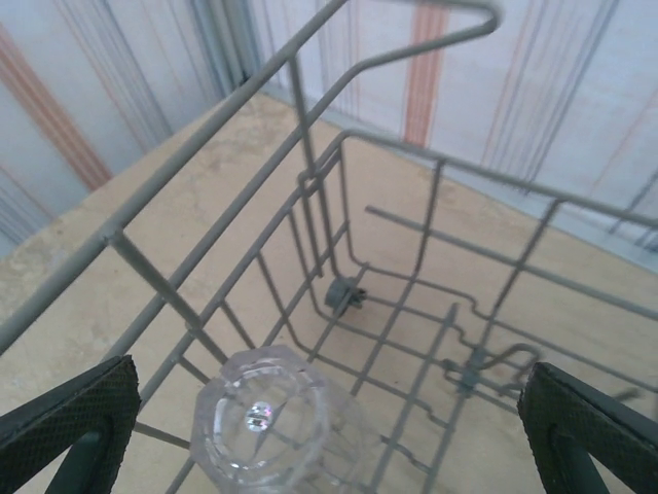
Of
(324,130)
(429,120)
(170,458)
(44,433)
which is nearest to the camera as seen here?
(44,433)

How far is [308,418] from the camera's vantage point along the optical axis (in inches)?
6.94

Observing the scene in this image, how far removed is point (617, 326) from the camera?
0.324 meters

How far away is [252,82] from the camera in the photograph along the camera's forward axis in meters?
0.134

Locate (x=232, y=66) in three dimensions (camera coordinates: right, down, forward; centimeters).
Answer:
(-13.5, -25.6, 57.9)

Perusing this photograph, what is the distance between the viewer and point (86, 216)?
1.473 feet

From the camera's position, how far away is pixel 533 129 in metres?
0.380

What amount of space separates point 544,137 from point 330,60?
26.0cm

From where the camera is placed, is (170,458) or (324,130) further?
(324,130)

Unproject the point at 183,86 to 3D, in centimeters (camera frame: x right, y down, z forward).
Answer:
(-19.8, -21.8, 55.7)

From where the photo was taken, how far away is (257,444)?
17.0 cm

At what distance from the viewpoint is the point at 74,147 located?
0.487 m

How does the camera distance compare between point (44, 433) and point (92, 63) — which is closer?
point (44, 433)

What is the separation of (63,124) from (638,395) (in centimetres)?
61.1

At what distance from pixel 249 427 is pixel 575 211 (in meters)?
0.375

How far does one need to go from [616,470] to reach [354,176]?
39.9 cm

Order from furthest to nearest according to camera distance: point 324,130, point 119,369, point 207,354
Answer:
1. point 324,130
2. point 207,354
3. point 119,369

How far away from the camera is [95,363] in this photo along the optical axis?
346 mm

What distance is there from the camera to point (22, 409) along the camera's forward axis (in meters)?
0.068

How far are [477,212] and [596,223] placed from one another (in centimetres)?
11.5

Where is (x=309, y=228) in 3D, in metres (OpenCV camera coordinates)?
(-0.010, -0.009, 0.238)

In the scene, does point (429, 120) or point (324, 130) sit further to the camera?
point (324, 130)

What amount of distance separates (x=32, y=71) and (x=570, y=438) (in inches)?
21.09
